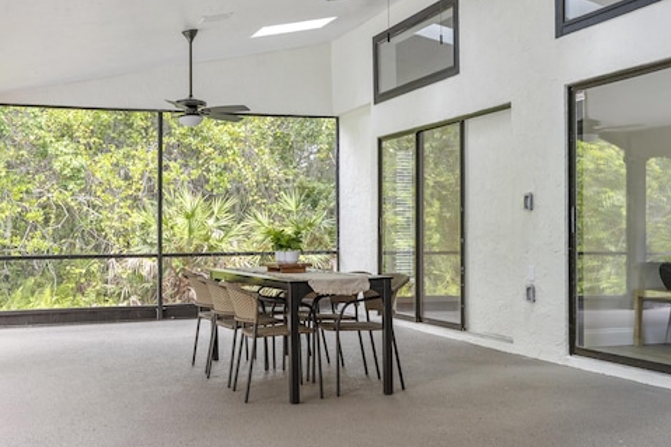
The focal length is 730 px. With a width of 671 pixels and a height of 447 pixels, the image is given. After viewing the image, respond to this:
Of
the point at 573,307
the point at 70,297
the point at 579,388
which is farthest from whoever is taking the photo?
the point at 70,297

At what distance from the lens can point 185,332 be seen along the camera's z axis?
7615mm

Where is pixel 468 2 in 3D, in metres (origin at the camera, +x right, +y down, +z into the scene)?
(1.26, -2.10, 7.07)

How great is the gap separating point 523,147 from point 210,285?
297cm

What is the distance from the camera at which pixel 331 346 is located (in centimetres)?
658

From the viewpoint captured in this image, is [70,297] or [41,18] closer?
[41,18]

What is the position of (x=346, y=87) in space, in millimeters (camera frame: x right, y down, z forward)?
(142, -1769, 9581)

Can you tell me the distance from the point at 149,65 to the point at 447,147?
3700mm

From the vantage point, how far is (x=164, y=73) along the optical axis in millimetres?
9013

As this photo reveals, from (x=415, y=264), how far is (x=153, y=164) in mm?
3965

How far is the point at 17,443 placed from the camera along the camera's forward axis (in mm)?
3607

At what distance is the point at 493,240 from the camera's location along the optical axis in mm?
7080

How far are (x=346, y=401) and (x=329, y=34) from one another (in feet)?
19.6

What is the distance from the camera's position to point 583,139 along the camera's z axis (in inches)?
229

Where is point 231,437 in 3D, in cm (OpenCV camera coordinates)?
(-54, 111, 373)

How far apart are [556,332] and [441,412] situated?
2065 millimetres

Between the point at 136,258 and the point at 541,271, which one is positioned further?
the point at 136,258

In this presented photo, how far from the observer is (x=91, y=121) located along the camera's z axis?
9.62 metres

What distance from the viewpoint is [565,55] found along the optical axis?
19.2 ft

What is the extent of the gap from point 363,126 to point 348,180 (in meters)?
0.75

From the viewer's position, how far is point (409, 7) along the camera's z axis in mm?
8137

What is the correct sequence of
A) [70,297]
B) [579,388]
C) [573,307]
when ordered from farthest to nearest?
[70,297] → [573,307] → [579,388]

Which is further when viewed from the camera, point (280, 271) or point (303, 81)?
point (303, 81)
